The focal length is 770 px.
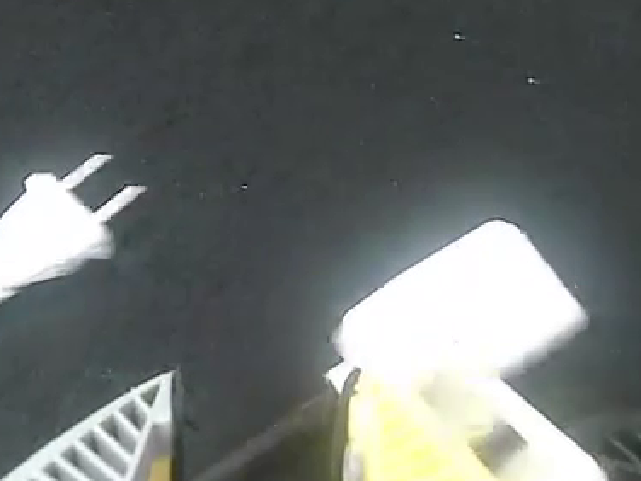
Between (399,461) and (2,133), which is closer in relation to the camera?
(399,461)

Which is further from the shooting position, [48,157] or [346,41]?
[346,41]

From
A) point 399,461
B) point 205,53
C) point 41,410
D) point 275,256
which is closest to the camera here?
point 399,461

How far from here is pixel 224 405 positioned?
18.5 cm

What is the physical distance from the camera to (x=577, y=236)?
0.219m

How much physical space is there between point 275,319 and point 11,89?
10.1cm

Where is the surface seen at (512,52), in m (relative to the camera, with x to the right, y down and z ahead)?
(0.058, -0.057, 0.247)

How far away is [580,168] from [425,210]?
4.8 cm

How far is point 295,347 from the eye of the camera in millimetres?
194

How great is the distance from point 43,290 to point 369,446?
0.379 ft

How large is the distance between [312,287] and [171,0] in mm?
103

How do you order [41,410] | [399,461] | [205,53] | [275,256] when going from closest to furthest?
[399,461], [41,410], [275,256], [205,53]

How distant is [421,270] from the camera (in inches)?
7.41

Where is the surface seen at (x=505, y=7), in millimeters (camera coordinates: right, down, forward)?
(58, -73, 255)

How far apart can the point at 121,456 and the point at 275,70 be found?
15.4 centimetres

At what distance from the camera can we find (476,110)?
23.5cm

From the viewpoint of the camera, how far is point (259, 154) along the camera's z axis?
218 millimetres

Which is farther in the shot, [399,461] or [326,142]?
[326,142]

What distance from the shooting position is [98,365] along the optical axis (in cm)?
18.4

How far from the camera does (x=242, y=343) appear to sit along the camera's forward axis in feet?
0.631

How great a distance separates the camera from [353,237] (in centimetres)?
21.0

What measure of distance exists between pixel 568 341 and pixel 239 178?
3.80 inches

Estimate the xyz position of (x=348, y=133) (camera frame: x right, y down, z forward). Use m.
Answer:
(0.008, -0.030, 0.226)
